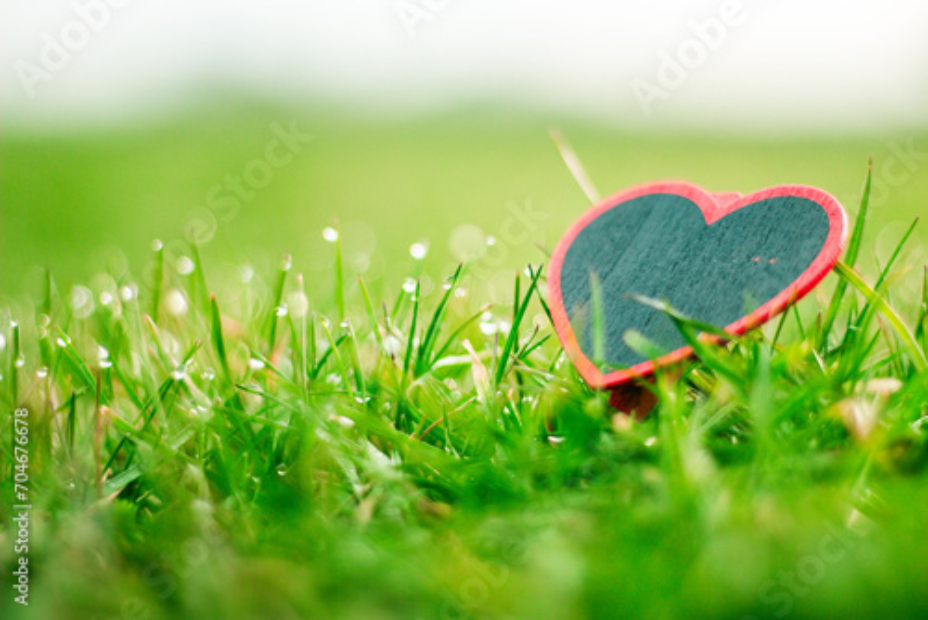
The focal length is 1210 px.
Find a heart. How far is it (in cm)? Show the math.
Pixel: (685, 268)
Edge pixels: (552, 312), (845, 216)
Size in the image = sqrt((845 - 552)**2 + (312 - 216)**2) = 308 px
True size ~ 6.0 cm
Distance from the camera = focal length * true size / size in the image = 1210 * 6.0 / 308 = 23.6 cm
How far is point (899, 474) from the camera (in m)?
0.21
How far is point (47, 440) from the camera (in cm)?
24.0
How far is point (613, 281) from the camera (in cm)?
24.2
